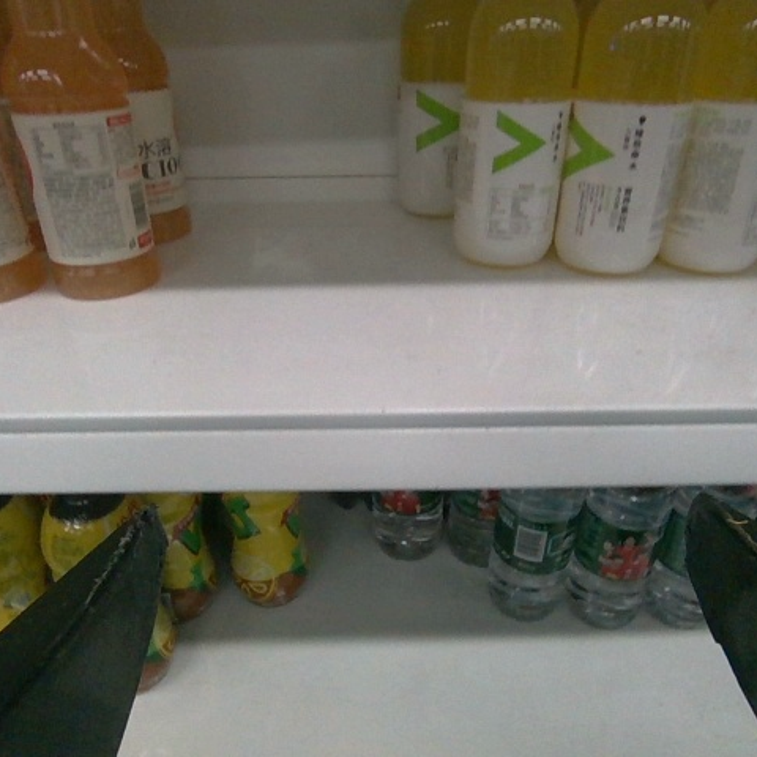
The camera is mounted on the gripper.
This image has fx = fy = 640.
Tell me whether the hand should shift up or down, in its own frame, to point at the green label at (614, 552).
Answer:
down
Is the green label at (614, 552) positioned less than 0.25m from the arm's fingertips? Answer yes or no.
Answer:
no
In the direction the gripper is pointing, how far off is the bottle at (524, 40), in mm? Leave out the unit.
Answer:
326
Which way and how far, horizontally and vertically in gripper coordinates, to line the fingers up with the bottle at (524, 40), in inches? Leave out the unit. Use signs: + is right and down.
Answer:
3.3, -2.5
